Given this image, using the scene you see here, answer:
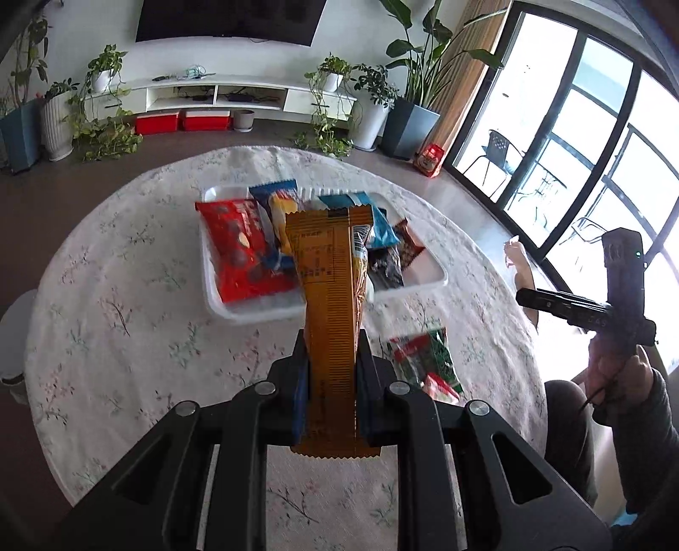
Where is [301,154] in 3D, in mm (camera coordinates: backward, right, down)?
(-499, -60, -242)

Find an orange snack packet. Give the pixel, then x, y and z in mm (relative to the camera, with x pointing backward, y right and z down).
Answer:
[329, 297], at (-103, -1, 10)

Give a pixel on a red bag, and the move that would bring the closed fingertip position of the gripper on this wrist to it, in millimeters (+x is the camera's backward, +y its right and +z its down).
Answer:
(240, 250), offset (-98, -82, -55)

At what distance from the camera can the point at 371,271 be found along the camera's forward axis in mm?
298

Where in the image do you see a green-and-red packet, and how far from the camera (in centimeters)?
[425, 354], 23.7 centimeters

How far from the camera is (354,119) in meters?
1.855

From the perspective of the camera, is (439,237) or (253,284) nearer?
(253,284)

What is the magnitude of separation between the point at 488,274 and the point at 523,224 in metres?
2.237

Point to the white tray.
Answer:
(251, 312)

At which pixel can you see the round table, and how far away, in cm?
(127, 297), 19.7 cm

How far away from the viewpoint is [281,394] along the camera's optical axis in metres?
0.076

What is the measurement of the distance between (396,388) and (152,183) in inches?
16.34

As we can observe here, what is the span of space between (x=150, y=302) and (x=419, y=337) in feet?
0.862

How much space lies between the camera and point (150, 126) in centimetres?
132.7

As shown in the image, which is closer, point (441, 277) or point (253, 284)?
point (253, 284)

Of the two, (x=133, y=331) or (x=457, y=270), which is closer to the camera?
(x=133, y=331)

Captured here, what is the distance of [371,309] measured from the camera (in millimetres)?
277

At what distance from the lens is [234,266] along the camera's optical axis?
224 mm

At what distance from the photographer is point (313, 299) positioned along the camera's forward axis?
0.103 metres

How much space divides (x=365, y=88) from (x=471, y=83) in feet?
3.543

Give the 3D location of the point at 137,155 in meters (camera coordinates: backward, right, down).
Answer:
(-1.180, -1.200, -0.729)

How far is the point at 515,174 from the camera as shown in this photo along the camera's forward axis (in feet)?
6.120
